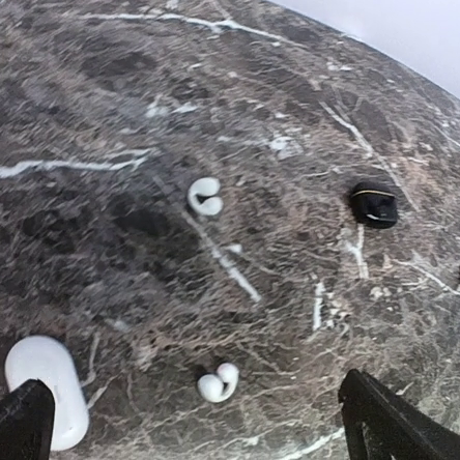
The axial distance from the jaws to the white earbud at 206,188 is 18.0 centimetres.
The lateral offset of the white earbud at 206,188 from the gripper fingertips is 0.8 centimetres right.
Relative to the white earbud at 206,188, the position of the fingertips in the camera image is lower.
